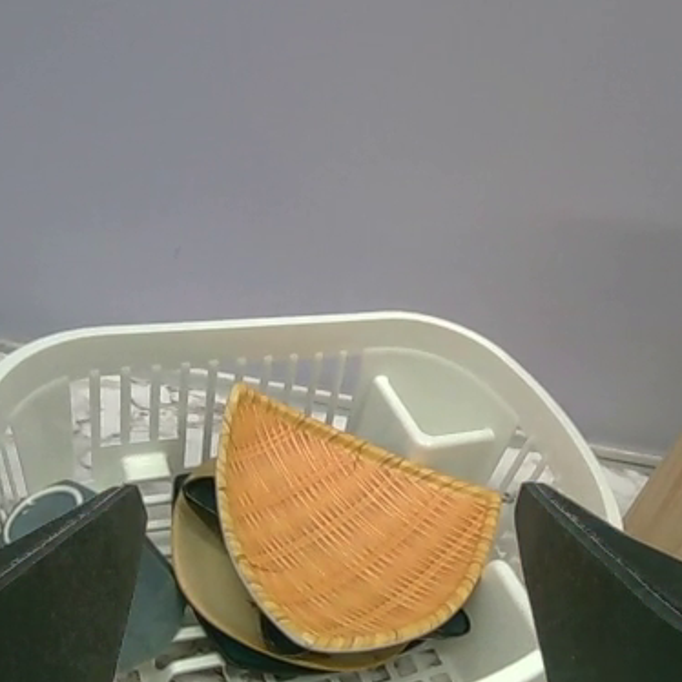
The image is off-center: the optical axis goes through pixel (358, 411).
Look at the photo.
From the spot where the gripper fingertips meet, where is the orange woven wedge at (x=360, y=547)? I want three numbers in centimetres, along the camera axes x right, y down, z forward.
(0.8, 8.1, 37.5)
